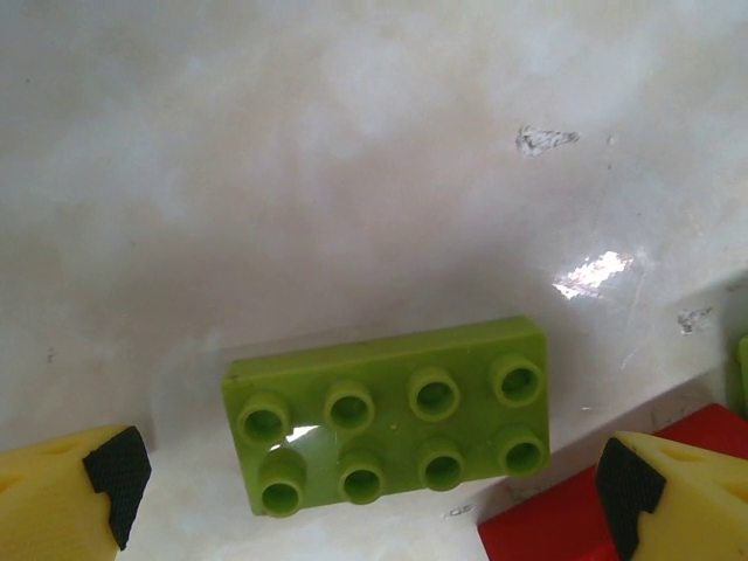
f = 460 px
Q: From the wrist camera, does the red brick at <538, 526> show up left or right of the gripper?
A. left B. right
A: B. right
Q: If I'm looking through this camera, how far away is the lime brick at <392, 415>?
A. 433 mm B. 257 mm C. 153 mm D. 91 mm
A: D. 91 mm
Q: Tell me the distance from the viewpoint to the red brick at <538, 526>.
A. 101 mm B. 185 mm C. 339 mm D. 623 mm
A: A. 101 mm
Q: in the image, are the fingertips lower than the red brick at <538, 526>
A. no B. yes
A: A. no
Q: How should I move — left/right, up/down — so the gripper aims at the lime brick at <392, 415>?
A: 4 mm right; 9 mm up
